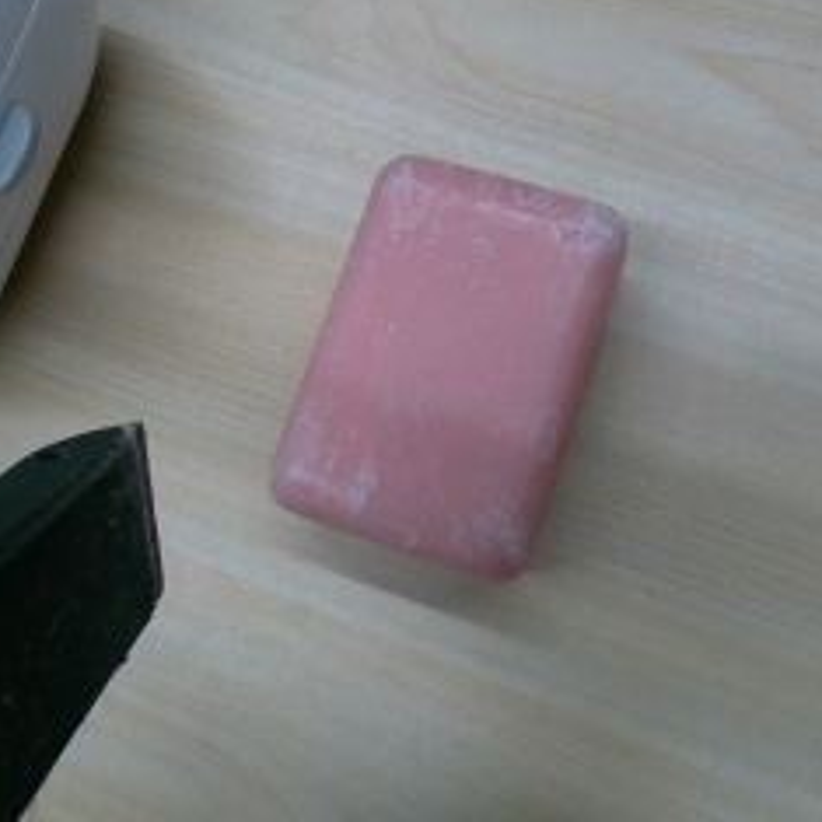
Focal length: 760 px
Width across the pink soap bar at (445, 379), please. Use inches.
2.0
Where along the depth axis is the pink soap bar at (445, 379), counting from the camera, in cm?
14.3
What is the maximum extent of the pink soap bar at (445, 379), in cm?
7.3
